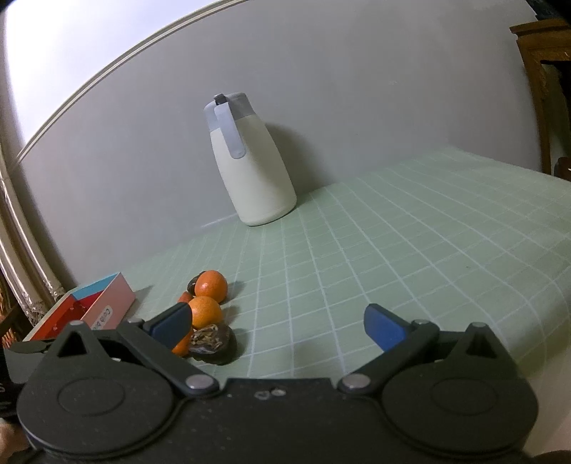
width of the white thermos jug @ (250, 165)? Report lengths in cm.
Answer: about 12 centimeters
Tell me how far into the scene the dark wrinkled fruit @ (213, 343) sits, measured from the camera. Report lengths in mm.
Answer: about 219 millimeters
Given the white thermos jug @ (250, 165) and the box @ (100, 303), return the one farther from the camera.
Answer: the white thermos jug
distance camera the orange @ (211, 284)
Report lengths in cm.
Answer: about 31 centimeters
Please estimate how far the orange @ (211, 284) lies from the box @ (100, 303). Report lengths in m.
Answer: about 0.21 meters
